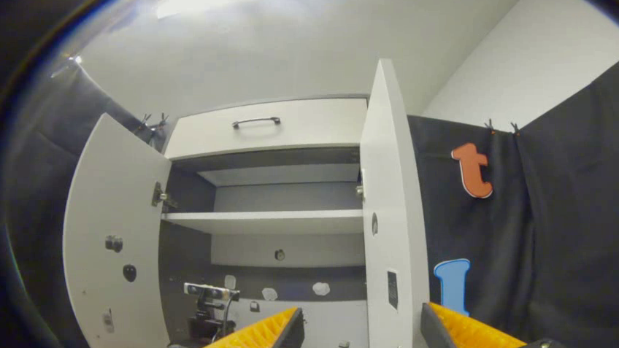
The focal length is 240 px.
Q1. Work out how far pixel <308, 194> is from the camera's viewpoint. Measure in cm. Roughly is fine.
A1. Approx. 72 cm.

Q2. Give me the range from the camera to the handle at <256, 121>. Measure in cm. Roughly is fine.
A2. Approx. 54 cm.

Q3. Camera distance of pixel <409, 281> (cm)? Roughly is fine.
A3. Approx. 14 cm.

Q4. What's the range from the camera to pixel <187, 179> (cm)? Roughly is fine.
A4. Approx. 60 cm.

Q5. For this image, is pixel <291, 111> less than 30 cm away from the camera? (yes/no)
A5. No.

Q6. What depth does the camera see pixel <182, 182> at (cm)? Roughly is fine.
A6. Approx. 57 cm.

